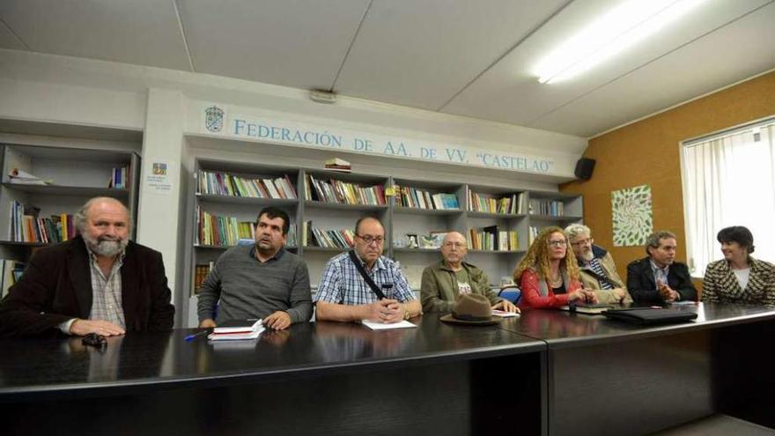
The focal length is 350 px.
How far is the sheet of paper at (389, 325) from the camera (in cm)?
139.9
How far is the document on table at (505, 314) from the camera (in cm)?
168.9
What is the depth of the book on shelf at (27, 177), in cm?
269.1
